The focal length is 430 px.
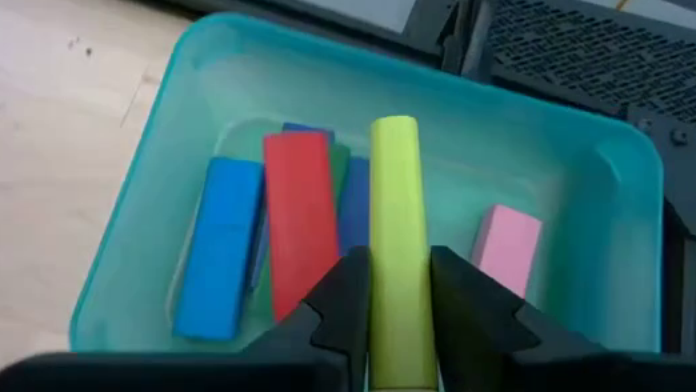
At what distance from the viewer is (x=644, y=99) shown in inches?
23.02

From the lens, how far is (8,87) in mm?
202

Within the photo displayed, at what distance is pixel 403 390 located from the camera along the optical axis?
0.282ft

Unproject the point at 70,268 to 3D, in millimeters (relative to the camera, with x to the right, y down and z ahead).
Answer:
(-119, 31, 187)

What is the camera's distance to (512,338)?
0.062m

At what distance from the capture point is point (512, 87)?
0.715 feet

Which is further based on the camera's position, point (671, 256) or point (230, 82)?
point (671, 256)

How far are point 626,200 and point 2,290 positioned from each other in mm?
262

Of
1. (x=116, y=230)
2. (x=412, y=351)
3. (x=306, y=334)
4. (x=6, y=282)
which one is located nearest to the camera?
(x=306, y=334)

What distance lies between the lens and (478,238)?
0.697 feet

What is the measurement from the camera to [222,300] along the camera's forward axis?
178 millimetres

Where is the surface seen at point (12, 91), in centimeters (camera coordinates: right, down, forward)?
(-15.6, -4.9, 20.2)

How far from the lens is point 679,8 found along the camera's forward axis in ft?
4.549

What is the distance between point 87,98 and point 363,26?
13.7 centimetres

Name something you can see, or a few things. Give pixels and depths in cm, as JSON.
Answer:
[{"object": "long yellow-green bar", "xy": [394, 187], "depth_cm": 10.9}]

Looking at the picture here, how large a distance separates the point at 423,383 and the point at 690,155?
21.6 centimetres

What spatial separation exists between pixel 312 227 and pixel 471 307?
9.8 centimetres

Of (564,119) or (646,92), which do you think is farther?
(646,92)
